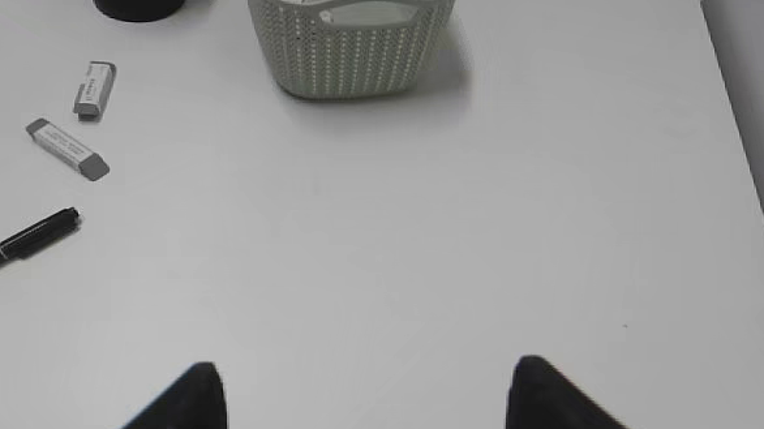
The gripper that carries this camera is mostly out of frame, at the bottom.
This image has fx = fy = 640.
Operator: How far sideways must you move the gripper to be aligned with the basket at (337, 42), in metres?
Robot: For the fingers to line up with the basket at (337, 42), the hand should shift 0.017 m left.
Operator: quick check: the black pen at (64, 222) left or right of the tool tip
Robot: The black pen at (64, 222) lies to the gripper's left.
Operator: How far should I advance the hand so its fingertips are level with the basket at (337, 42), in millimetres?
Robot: To be level with the basket at (337, 42), the gripper must still advance 370 mm.
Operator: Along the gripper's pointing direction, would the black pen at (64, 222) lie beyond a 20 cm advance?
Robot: yes
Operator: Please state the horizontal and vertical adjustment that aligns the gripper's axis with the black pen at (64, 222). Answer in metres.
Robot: The sideways and vertical offset from the gripper's axis to the black pen at (64, 222) is 0.186 m left and 0.062 m down.
